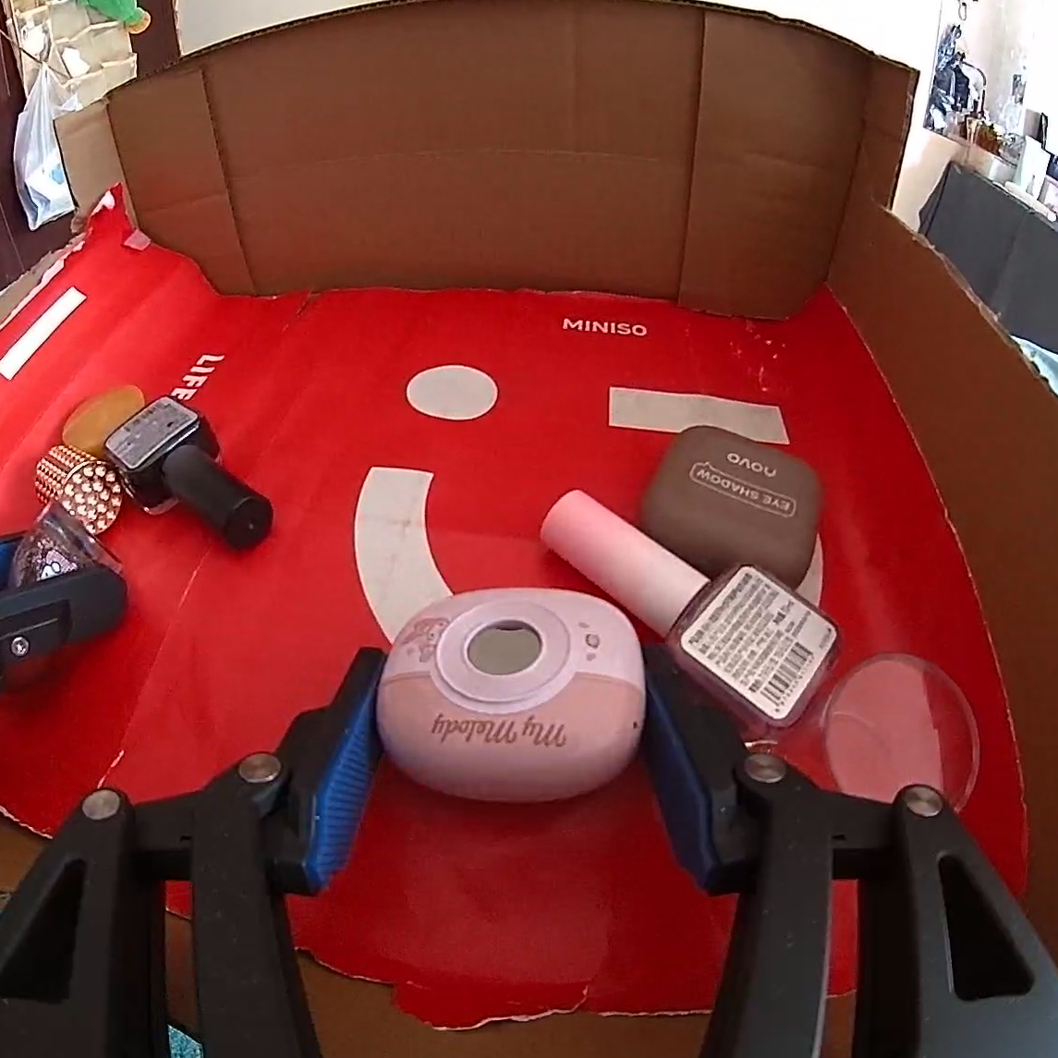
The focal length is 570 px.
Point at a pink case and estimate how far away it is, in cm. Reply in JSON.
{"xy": [545, 732], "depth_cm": 8.8}
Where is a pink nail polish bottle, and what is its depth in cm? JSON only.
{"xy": [740, 632], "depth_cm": 11.1}
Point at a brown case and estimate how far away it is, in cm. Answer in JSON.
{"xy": [725, 503], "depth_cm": 13.7}
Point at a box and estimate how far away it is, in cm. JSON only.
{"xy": [443, 139], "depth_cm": 19.1}
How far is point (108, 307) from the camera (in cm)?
20.6
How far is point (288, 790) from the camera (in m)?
0.071
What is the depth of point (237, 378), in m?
0.209
